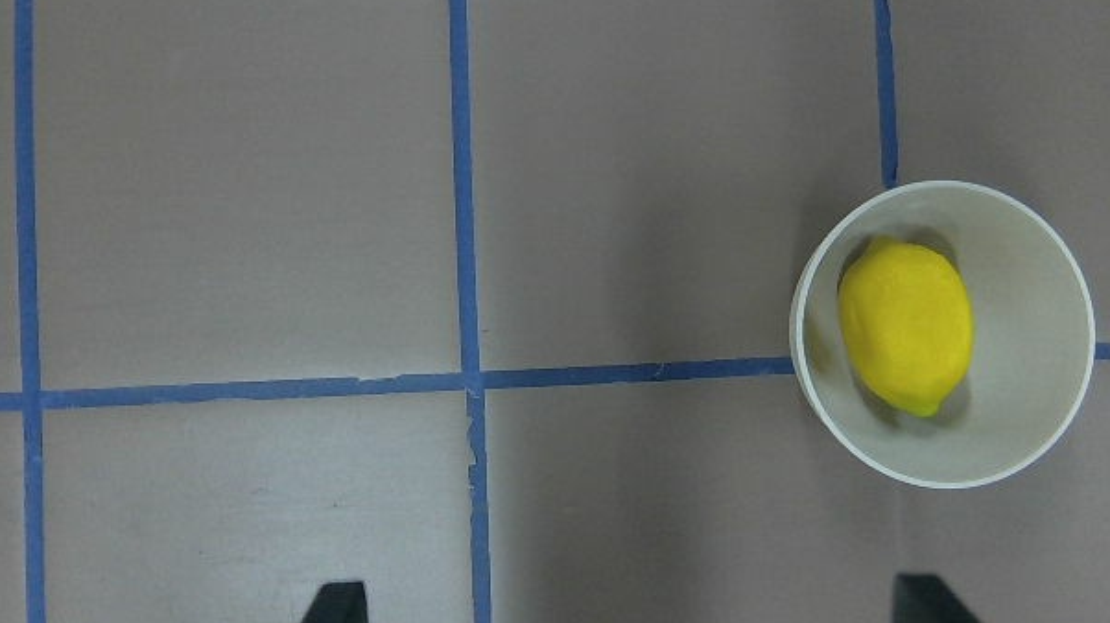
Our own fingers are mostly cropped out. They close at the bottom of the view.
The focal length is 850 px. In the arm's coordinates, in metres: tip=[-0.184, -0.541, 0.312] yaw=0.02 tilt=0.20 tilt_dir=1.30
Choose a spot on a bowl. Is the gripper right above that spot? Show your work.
Bowl: pixel (1042, 387)
Where the gripper would land: (553, 438)
Error right in the image ≈ 0.251 m
Error up in the image ≈ 0.023 m
Image right, in the arm's axes = (cos(yaw), sin(yaw)) = (cos(0.02), sin(0.02)) = (1.000, 0.020)
Image up, in the arm's axes = (-sin(yaw), cos(yaw)) = (-0.020, 1.000)
Move = error right × image right + error up × image up = 0.251 × (1.000, 0.020) + 0.023 × (-0.020, 1.000) = (0.251, 0.028) m
New position = tip + move = (-0.184, -0.541) + (0.251, 0.028) = (0.067, -0.513) m
Distance to move = √(0.251² + 0.028²) = 0.253 m
Lined up (within 0.02 m)? 0.253 ≥ 0.02, so no
